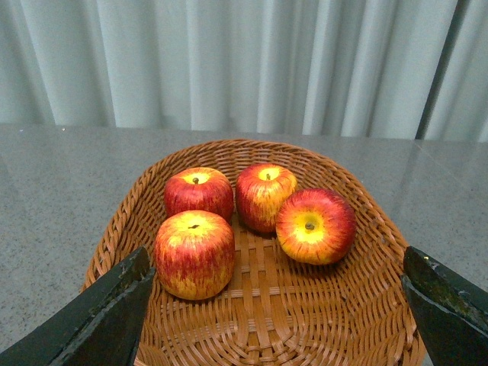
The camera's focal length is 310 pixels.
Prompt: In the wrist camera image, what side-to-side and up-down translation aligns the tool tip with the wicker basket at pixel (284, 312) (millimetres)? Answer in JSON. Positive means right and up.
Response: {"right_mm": 25, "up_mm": -146}

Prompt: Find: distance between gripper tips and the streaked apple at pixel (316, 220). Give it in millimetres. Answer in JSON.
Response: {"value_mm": 167}

